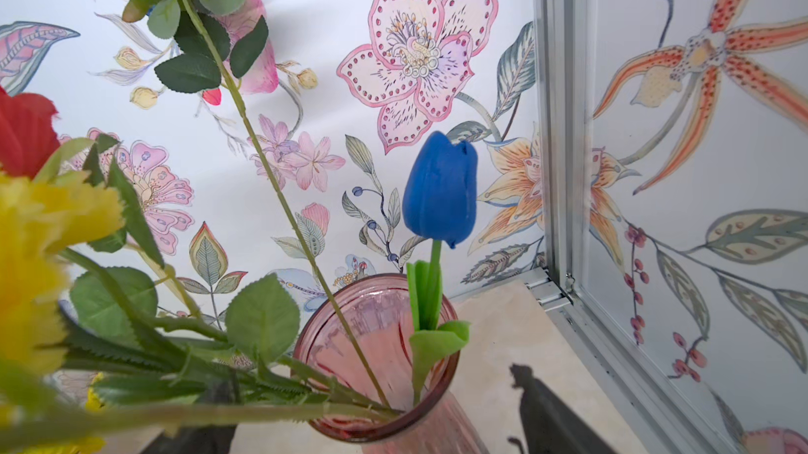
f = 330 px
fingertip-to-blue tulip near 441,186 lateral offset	right 2.6cm
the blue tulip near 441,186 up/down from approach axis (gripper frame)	up 3.7cm
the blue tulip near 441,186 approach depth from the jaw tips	6.4cm
